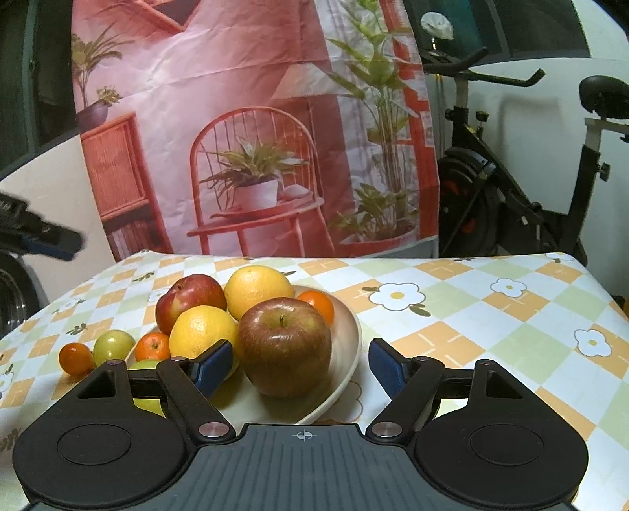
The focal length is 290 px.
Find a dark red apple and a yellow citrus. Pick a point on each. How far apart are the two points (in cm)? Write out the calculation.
Dark red apple: at (282, 348), depth ≈ 15.6 cm
Yellow citrus: at (252, 284), depth ≈ 24.1 cm
Offset across the image ≈ 4.4 cm
Depth offset = 24.1 − 15.6 = 8.5 cm
Straight-line distance = √(offset across the image² + depth offset²) = √(4.4² + 8.5²) = 9.6 cm
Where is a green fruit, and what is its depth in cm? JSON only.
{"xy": [114, 343], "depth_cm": 21.4}
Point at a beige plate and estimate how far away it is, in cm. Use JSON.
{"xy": [239, 401], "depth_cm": 18.6}
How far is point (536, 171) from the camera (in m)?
0.862
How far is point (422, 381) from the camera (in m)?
0.077
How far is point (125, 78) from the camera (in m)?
0.627
